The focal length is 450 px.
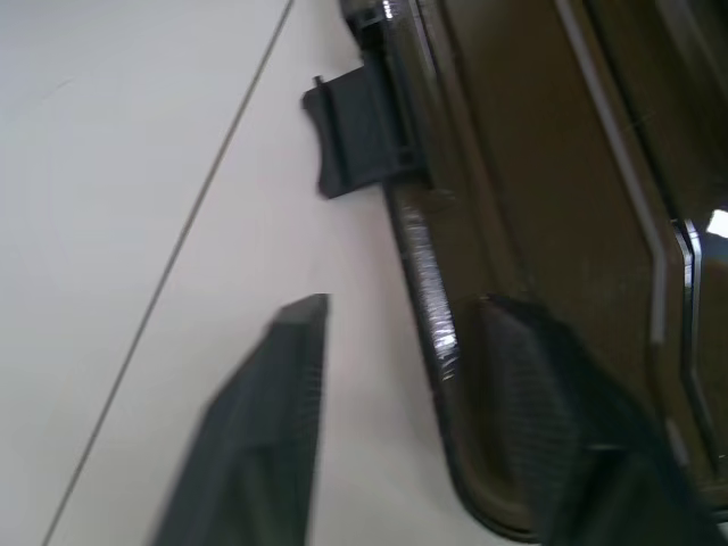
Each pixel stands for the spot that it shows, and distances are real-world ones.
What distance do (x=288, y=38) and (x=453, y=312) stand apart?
0.328 feet

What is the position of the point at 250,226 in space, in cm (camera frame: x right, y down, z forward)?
(-3.4, -1.4, 13.4)

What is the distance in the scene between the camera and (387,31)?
124 millimetres

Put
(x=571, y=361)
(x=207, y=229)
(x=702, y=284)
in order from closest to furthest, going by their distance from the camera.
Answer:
(x=571, y=361) → (x=702, y=284) → (x=207, y=229)

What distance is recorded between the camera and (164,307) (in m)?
0.139

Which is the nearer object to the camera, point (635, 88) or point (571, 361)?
point (571, 361)

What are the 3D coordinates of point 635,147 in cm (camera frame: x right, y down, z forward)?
(6.7, -3.2, 11.0)

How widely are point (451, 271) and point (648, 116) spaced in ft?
0.205

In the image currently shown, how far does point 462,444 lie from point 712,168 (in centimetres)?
8.7

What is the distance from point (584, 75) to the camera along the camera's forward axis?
11.6 cm

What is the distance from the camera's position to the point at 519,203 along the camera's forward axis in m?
0.113

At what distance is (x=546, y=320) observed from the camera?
0.274ft

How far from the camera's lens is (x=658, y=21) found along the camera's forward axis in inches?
4.47

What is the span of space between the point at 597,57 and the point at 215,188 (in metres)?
0.114

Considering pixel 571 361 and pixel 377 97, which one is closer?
pixel 571 361

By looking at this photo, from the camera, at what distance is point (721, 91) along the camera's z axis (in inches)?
4.20

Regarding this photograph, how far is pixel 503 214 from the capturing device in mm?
113

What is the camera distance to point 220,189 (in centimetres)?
14.0

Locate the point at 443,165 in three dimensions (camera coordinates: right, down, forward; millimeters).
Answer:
(20, -28, 116)

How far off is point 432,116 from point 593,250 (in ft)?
0.174

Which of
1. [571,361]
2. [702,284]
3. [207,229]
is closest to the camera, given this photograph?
[571,361]

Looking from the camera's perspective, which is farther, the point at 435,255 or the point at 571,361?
the point at 435,255
